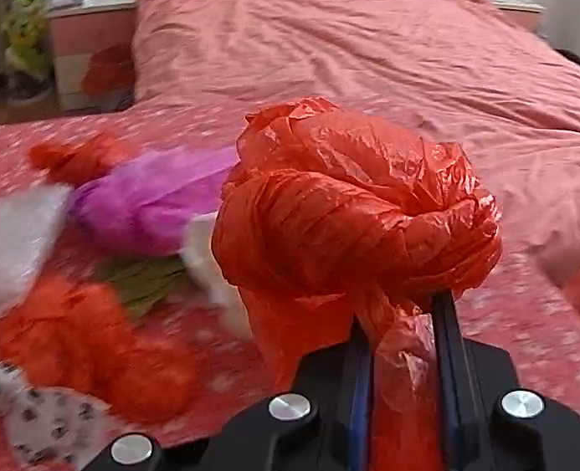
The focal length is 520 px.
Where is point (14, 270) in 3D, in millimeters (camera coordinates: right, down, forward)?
(-182, 27, 304)

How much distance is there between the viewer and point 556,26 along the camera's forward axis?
2.84m

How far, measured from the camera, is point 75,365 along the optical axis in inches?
10.64

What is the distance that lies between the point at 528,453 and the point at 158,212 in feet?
0.98

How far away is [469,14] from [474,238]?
209.6cm

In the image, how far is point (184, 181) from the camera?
0.36 m

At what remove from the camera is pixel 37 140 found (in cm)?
49.2

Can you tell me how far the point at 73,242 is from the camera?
37.6 cm

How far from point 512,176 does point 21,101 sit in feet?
7.26

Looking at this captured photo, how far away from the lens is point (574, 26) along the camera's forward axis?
2822mm

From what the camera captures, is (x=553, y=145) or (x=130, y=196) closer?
(x=130, y=196)

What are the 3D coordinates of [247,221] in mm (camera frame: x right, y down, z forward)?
(-9, -3, 112)

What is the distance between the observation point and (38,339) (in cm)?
28.0

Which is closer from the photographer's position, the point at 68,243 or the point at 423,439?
the point at 423,439

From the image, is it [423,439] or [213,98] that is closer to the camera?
[423,439]

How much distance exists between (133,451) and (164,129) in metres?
0.48

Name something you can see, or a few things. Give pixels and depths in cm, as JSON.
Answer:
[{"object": "red bag", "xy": [356, 212], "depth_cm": 10.4}]

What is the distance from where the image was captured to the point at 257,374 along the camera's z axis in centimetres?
29.7
